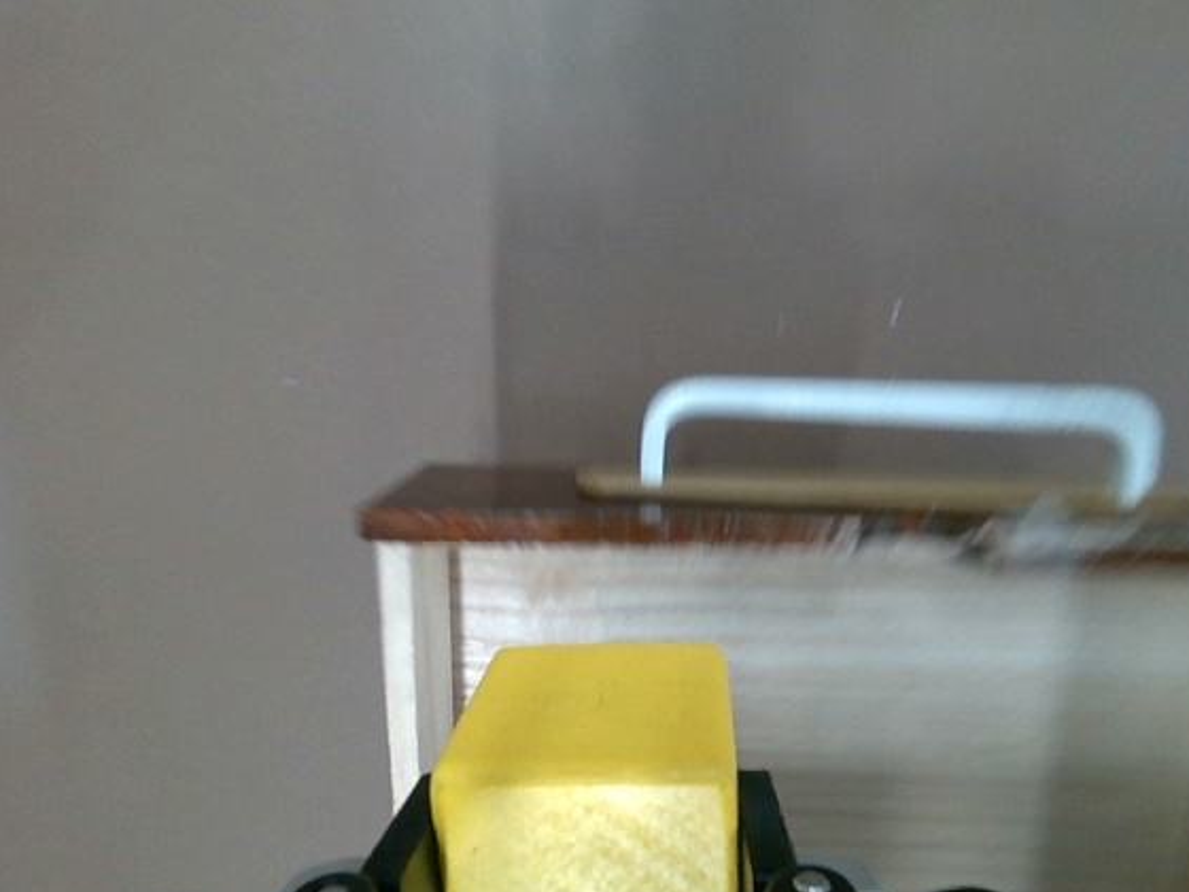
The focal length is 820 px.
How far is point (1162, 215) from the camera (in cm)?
37.6
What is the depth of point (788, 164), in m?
0.368
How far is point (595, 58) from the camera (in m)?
0.353
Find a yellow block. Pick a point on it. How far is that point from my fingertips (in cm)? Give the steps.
Where the fingertips would meet: at (594, 810), depth ≈ 16.4 cm
Yellow block: at (580, 825), depth ≈ 13.3 cm
Forward = object depth − fingertip depth = 13.3 − 16.4 = -3.1 cm
Right of the fingertips ≈ 0.0 cm
Down from the fingertips ≈ -0.9 cm
Total distance = √(forward² + right² + down²) = √((-3.1)² + 0.0² + (-0.9)²) = 3.2 cm
